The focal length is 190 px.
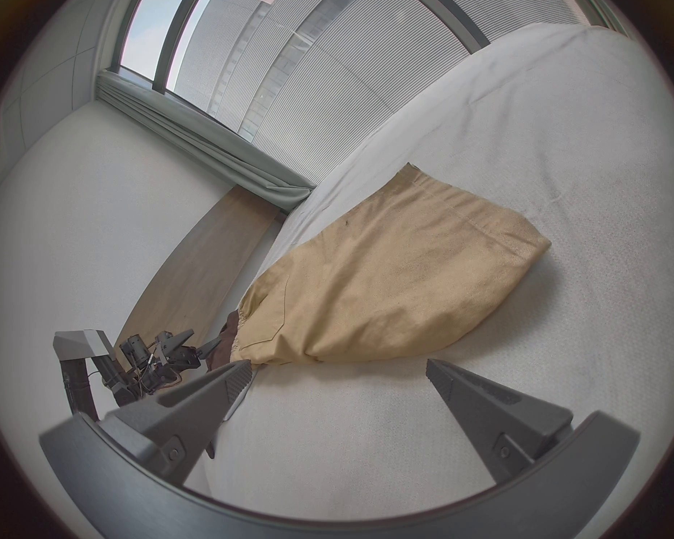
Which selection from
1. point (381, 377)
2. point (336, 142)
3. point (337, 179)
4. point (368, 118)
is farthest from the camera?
point (336, 142)

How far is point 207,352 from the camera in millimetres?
356

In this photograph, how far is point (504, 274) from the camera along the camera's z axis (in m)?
0.075

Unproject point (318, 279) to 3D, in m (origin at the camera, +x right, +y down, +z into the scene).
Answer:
(-0.026, 0.015, 0.267)

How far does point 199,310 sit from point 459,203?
3.541ft

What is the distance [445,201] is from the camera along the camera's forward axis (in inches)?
6.13

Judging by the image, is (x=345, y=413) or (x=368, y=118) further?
(x=368, y=118)

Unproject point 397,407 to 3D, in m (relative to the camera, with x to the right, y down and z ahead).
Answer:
(0.041, 0.094, 0.107)

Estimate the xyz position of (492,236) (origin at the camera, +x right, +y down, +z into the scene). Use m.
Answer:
(0.093, -0.019, 0.092)

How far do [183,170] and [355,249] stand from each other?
1.504m

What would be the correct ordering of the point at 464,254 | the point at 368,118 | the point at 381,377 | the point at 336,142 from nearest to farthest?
the point at 464,254 → the point at 381,377 → the point at 368,118 → the point at 336,142

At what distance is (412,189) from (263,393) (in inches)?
14.74

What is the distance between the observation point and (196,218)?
3.198ft

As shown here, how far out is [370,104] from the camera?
0.802 m

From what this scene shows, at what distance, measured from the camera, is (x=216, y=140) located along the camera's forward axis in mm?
921

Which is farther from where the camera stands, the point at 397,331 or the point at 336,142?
the point at 336,142

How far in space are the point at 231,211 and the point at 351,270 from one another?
1.233 meters

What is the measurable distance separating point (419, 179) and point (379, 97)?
96.0 cm

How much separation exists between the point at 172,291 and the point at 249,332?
839 mm

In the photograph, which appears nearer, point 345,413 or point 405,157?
point 345,413

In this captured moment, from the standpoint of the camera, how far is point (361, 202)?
29.3 centimetres

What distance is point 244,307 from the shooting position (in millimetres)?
398

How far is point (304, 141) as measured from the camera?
1.040 m
